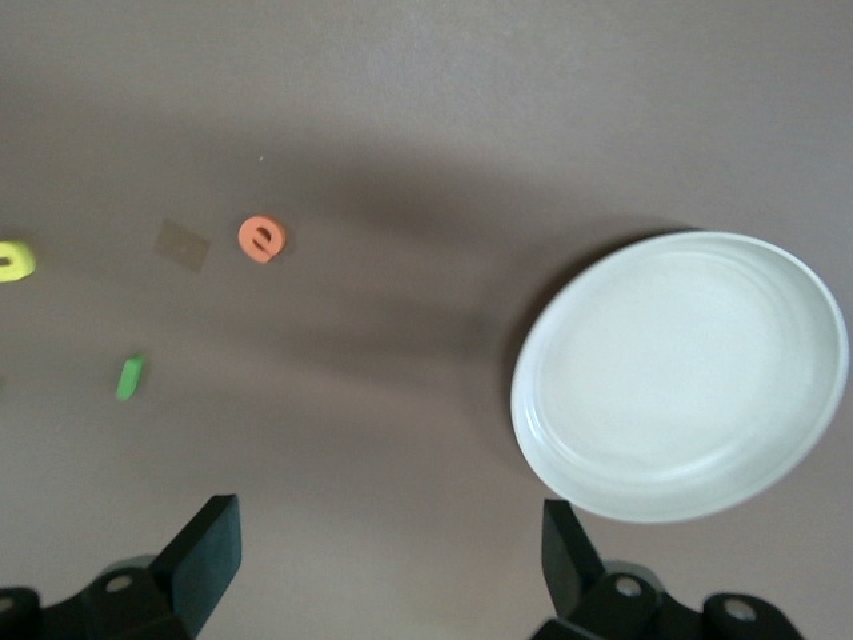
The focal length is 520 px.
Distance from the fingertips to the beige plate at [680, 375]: 240 mm.
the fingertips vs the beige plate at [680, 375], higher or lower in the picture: Lower.
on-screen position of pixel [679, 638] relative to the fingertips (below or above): Below.
